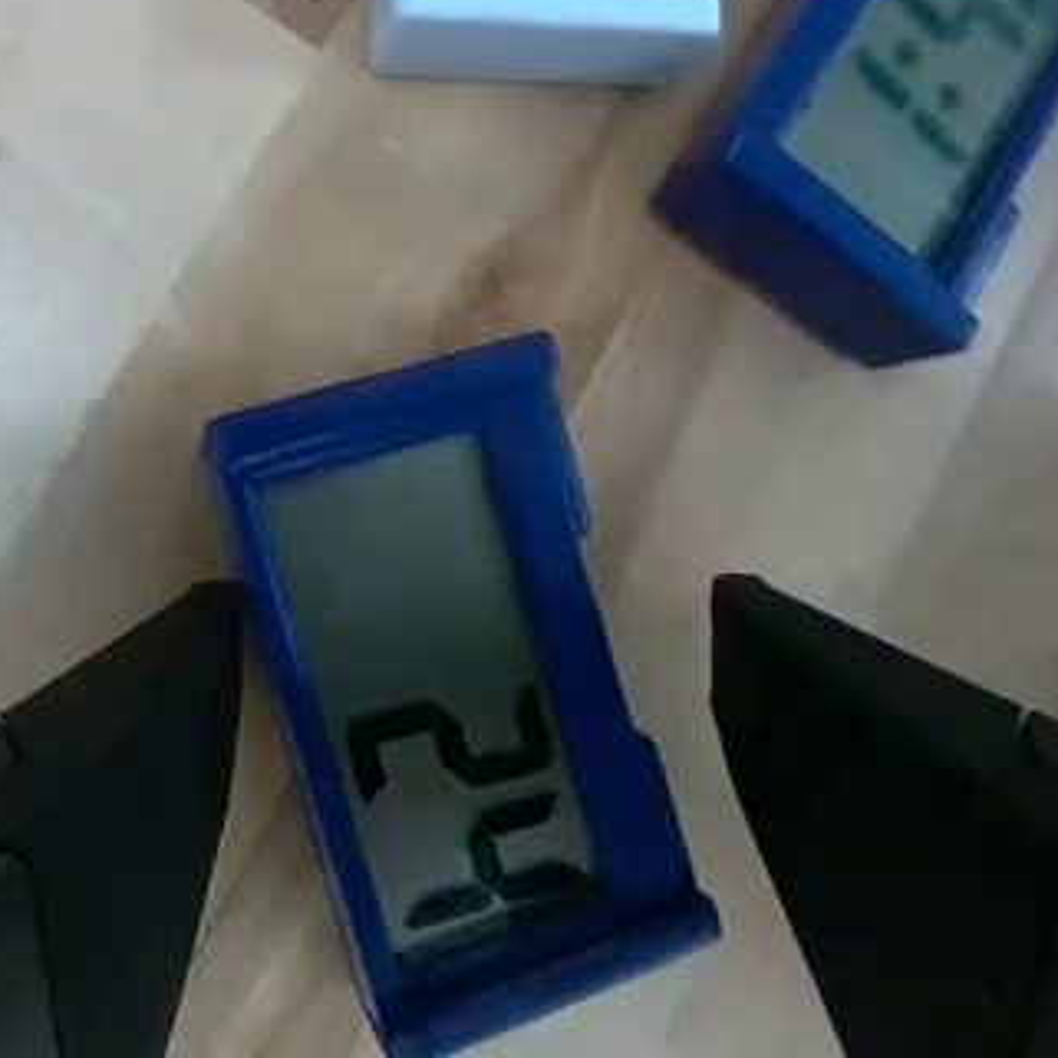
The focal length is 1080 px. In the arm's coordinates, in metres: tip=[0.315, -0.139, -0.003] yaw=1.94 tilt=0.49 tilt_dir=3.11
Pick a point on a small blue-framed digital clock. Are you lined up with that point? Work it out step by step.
Small blue-framed digital clock: at (515, 894)
Spot straight below the gripper: (501, 644)
Gap right in the image ≈ 0.000 m
Gap up in the image ≈ -0.024 m
Image right, in the arm's axes = (cos(yaw), sin(yaw)) = (cos(1.94), sin(1.94)) = (-0.361, 0.933)
Image up, in the arm's axes = (-sin(yaw), cos(yaw)) = (-0.933, -0.361)
Move = gap right × image right + gap up × image up = 0.000 × (-0.361, 0.933) + (-0.024) × (-0.933, -0.361) = (0.022, 0.009) m
New position = tip + move = (0.315, -0.139) + (0.022, 0.009) = (0.337, -0.130) m
Distance to move = √(0.022² + 0.009²) = 0.024 m
Lined up (within 0.02 m)? 0.024 ≥ 0.02, so no
